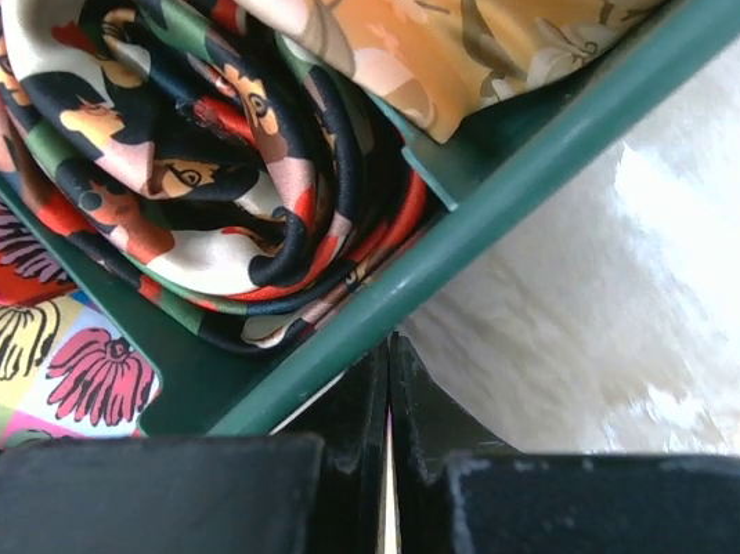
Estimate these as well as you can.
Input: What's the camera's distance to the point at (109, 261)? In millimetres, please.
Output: roughly 131 mm
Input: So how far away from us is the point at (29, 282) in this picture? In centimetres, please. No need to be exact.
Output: roughly 15 cm
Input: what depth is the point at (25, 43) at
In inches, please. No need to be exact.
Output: roughly 4 in
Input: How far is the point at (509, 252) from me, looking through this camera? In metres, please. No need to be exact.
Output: roughly 0.14 m
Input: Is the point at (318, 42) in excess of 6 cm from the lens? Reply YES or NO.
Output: YES
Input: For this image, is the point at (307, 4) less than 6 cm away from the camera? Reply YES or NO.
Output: NO
